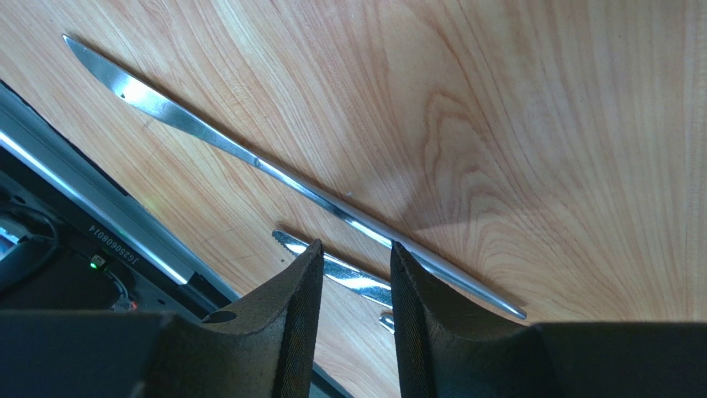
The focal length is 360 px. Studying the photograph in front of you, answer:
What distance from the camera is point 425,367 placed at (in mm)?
65

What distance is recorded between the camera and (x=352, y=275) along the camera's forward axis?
183mm

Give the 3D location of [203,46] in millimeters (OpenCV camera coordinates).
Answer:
(-51, -52, 118)

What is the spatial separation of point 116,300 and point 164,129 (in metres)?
0.152

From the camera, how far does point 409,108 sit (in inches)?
4.51

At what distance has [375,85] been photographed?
0.368 feet

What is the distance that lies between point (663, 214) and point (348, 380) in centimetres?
25.5

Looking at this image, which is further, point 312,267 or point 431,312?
point 312,267

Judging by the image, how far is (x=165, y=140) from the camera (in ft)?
0.502

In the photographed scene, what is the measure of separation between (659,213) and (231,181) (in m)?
0.163

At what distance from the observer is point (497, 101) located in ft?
0.347

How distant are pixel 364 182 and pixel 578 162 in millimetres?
73

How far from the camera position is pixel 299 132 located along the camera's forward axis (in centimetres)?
13.3

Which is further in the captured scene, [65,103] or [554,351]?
[65,103]

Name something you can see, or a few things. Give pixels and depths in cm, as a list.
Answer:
- long silver knife [249, 157]: 14.6 cm
- serrated knife blade [352, 275]: 18.3 cm

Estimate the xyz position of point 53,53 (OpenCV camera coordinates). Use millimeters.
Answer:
(-116, -57, 136)

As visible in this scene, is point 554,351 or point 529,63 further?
point 529,63

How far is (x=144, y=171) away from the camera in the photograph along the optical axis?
17.2 centimetres
